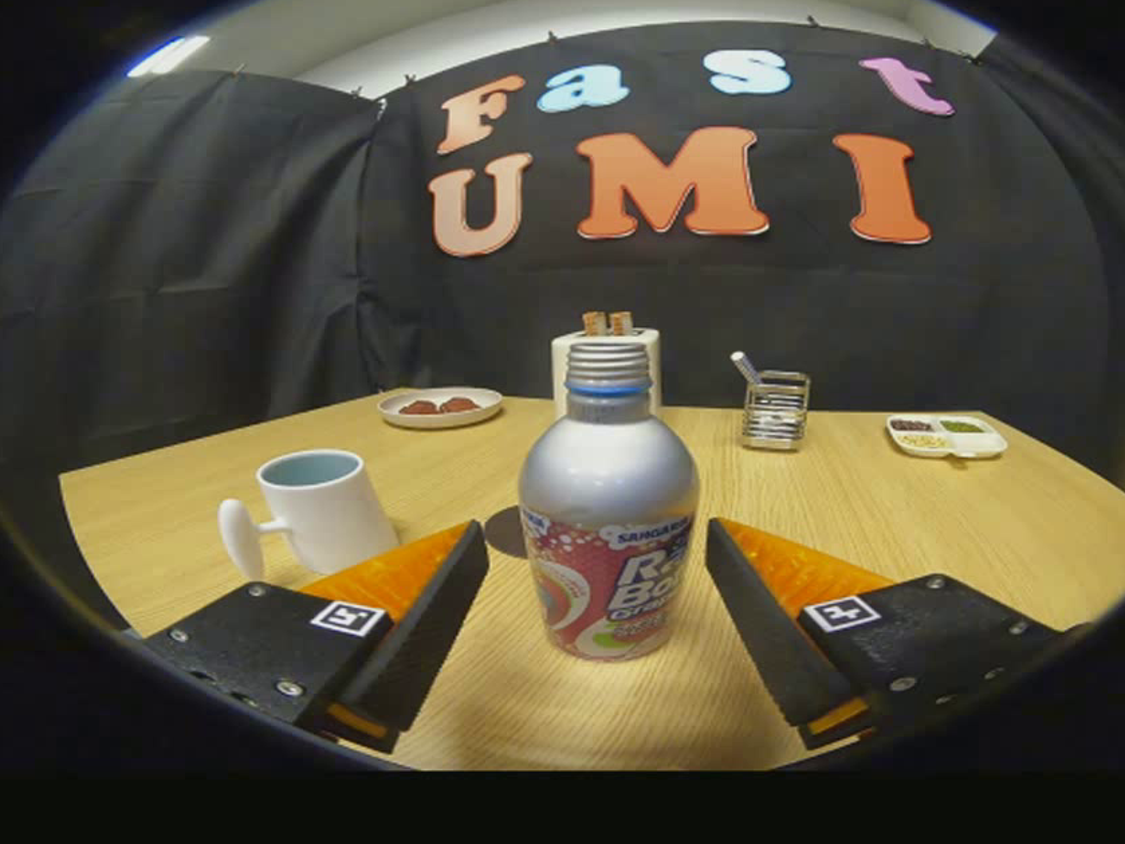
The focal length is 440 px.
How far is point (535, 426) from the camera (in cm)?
65.7
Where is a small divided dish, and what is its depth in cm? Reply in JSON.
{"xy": [947, 435], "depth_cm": 43.9}
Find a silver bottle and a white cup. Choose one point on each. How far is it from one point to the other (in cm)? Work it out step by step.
Silver bottle: pixel (609, 510), depth ≈ 13.9 cm
White cup: pixel (323, 510), depth ≈ 21.5 cm
Difference across the image ≈ 16.7 cm
Depth difference = 21.5 - 13.9 = 7.6 cm
Straight-line distance = √(difference across the image² + depth difference²) = √(16.7² + 7.6²) = 18.3 cm
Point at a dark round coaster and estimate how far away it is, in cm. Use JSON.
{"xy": [506, 533], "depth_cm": 32.8}
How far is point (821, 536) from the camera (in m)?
0.293
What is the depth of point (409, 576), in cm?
10.7
